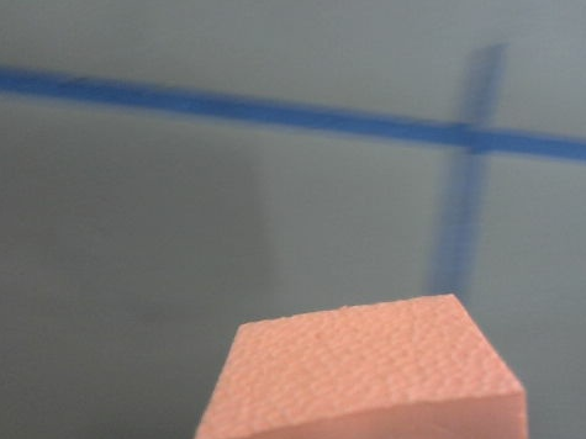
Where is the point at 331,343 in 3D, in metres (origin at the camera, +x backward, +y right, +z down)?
(-0.110, 0.007, 0.024)

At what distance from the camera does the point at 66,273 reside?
0.776 feet

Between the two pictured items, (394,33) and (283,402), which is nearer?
(283,402)

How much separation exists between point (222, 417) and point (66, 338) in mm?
167

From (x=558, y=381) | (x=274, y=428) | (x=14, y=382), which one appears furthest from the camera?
(x=558, y=381)

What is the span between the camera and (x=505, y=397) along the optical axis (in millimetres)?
88

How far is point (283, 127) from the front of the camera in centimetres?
24.1

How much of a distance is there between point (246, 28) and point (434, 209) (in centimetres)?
11.0

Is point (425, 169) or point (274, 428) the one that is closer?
point (274, 428)

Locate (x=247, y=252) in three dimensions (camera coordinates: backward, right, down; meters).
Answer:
(-0.242, -0.019, 0.014)

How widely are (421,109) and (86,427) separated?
19.2 centimetres

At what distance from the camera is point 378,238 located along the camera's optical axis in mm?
247

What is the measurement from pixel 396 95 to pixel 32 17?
0.147 metres

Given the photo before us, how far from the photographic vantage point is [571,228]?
254 mm

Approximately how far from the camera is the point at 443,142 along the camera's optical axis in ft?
0.809

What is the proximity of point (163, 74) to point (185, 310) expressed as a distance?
96 millimetres

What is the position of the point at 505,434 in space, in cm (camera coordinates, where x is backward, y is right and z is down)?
(-8.8, 3.3, 3.4)

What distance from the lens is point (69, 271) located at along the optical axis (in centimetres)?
23.7

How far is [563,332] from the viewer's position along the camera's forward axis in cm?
25.6

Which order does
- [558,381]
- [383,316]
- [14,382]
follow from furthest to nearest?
[558,381], [14,382], [383,316]

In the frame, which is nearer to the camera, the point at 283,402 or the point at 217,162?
the point at 283,402

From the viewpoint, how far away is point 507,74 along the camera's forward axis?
0.247m

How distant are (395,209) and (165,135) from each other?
0.330ft
